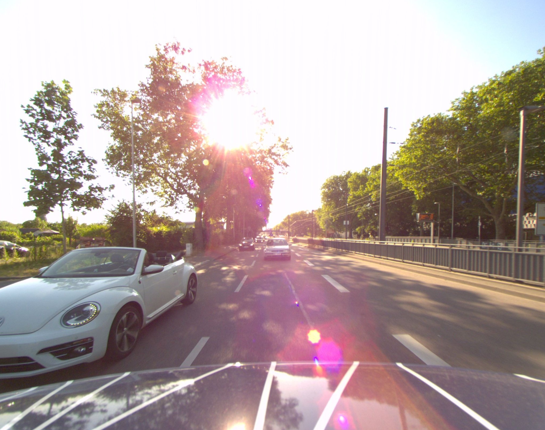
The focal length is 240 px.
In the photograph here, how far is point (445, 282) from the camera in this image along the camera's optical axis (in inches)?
303

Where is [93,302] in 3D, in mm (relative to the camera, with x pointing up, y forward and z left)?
(-1092, 2942, 2220)

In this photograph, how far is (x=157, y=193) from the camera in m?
25.7

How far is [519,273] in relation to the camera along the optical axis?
239 inches

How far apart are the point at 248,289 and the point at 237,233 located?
1677 inches

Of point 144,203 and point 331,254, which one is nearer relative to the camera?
point 331,254

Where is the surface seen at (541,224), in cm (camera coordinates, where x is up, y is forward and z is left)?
(-98, 2378, -2635)

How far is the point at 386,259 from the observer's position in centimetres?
1254

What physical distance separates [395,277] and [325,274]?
2.64 metres

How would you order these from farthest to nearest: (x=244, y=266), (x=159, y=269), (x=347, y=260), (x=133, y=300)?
(x=347, y=260) > (x=244, y=266) > (x=159, y=269) > (x=133, y=300)

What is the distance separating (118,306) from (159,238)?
2458 centimetres

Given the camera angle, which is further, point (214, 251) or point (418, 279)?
point (214, 251)

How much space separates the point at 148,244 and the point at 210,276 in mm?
15958

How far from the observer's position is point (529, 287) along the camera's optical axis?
5811 mm

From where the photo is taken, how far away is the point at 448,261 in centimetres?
837

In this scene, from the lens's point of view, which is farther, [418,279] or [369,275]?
[369,275]

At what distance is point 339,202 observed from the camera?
237 ft

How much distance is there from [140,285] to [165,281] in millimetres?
821

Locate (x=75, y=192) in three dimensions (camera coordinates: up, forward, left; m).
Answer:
(1.01, 11.81, 9.37)

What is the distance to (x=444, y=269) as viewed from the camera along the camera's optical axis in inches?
337

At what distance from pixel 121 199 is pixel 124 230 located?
2.55 m

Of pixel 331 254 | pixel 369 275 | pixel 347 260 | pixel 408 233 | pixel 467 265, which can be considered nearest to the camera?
pixel 467 265

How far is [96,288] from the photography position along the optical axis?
334cm
